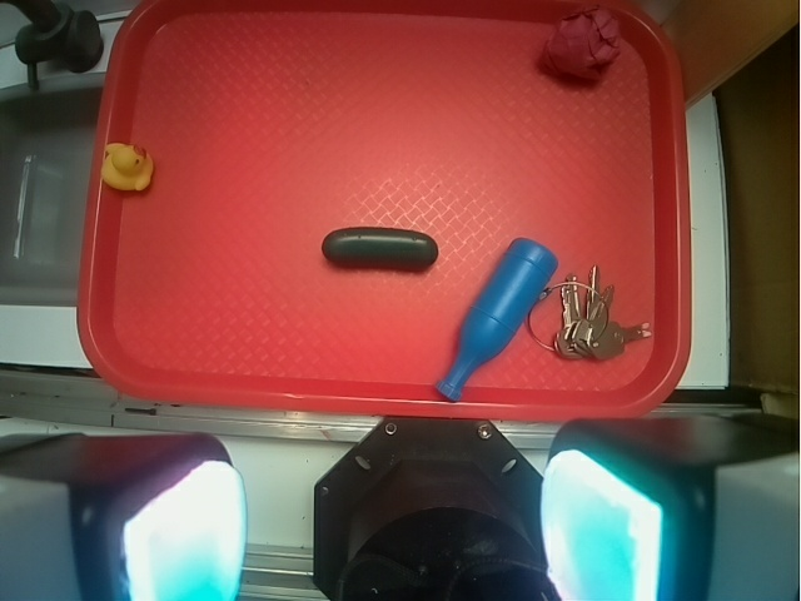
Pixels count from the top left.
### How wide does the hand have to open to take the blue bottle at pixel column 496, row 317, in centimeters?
The width of the blue bottle at pixel column 496, row 317 is 3.1 centimeters.

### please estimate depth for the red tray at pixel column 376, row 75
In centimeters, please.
The distance between the lens and the red tray at pixel column 376, row 75 is 29.1 centimeters.

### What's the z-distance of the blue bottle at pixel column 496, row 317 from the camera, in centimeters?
From the viewpoint of this photo, the blue bottle at pixel column 496, row 317 is 24.9 centimeters away.

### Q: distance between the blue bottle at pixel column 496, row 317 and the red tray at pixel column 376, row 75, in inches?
The blue bottle at pixel column 496, row 317 and the red tray at pixel column 376, row 75 sit about 7.5 inches from each other.

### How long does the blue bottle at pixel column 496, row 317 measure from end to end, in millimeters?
The actual length of the blue bottle at pixel column 496, row 317 is close to 110 millimeters.

